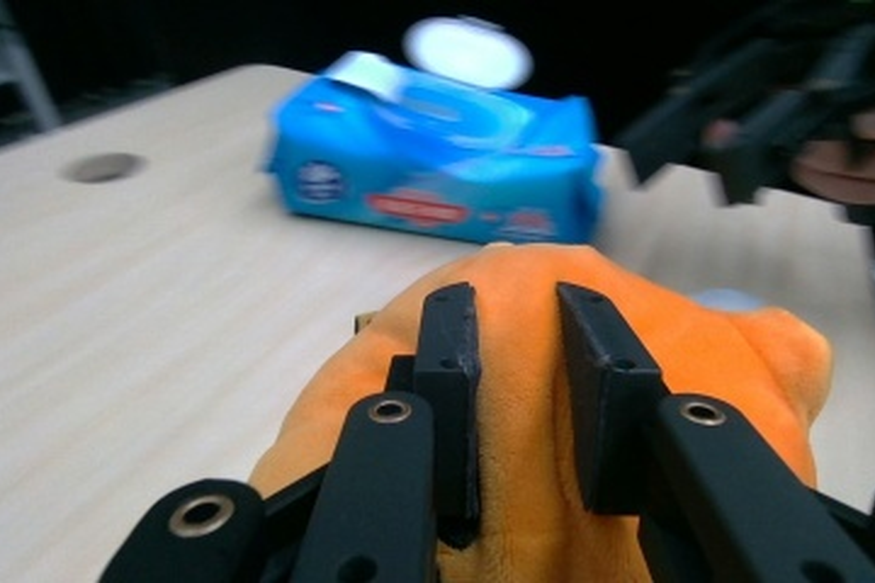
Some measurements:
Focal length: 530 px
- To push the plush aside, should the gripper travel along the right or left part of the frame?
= right
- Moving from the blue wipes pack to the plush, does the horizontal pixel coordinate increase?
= yes
